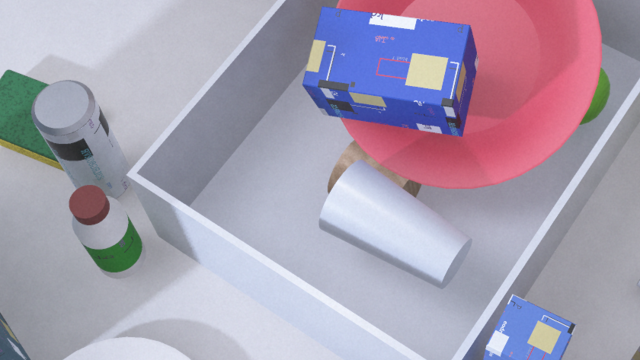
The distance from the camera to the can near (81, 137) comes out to 83.1 centimeters.
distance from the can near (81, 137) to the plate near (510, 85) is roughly 36.2 centimeters
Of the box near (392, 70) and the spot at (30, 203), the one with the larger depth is the spot at (30, 203).
